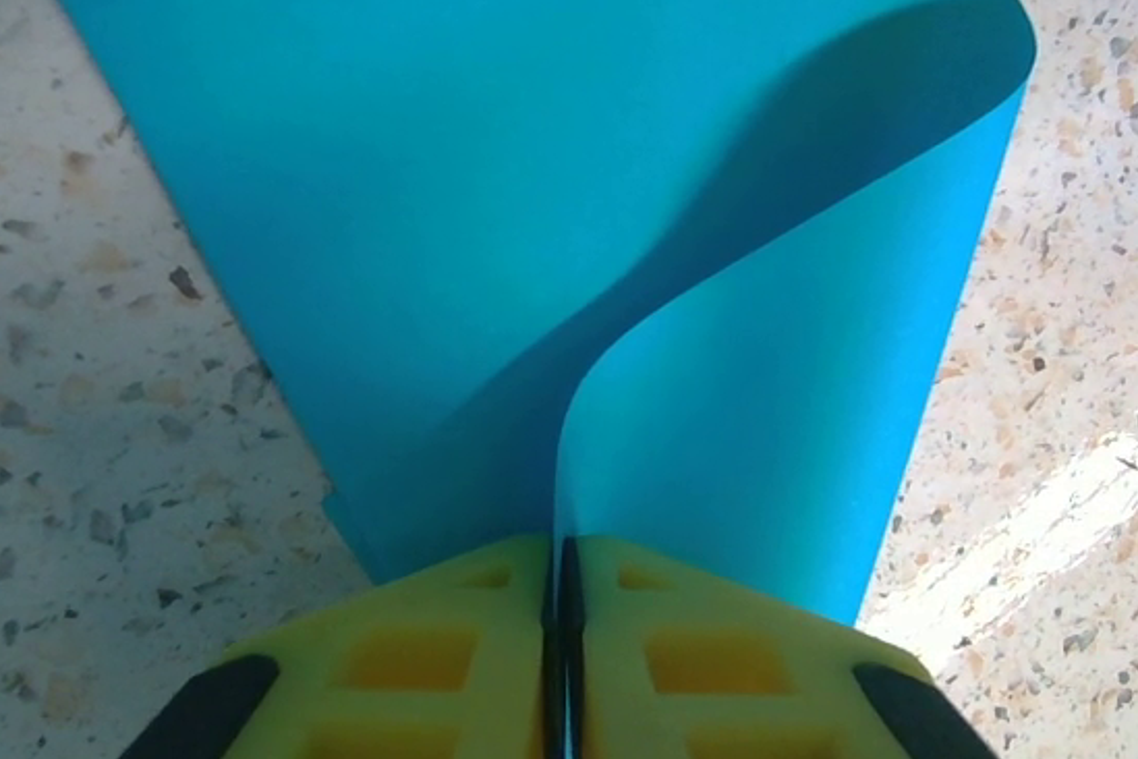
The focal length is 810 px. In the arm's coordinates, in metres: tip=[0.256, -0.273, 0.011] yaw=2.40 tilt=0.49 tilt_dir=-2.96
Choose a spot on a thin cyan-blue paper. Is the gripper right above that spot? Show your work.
Thin cyan-blue paper: pixel (575, 154)
Spot straight below the gripper: (559, 566)
Error right in the picture: about 0.001 m
Error up in the picture: about 0.047 m
Picture right, in the arm's axes = (cos(yaw), sin(yaw)) = (cos(2.40), sin(2.40)) = (-0.737, 0.675)
Picture up, in the arm's axes = (-sin(yaw), cos(yaw)) = (-0.675, -0.737)
Move = error right * picture right + error up * picture up = 0.001 * (-0.737, 0.675) + 0.047 * (-0.675, -0.737) = (-0.032, -0.034) m
Target = tip + move = (0.256, -0.273) + (-0.032, -0.034) = (0.224, -0.307) m
Distance to move = sqrt((-0.032)^2 + (-0.034)^2) = 0.047 m
Lined up (within 0.02 m)? 0.047 >= 0.02, so no
